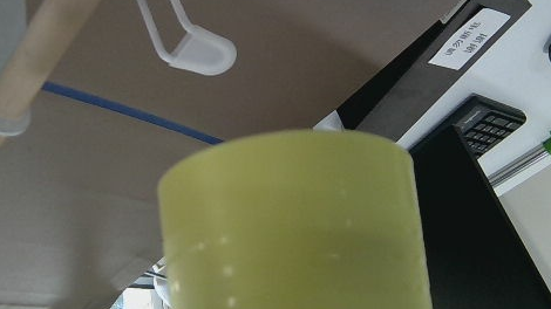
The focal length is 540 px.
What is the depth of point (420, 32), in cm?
48.1
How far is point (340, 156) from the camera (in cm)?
13.8
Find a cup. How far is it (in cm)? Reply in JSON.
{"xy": [292, 227], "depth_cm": 12.9}
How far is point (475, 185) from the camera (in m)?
0.514
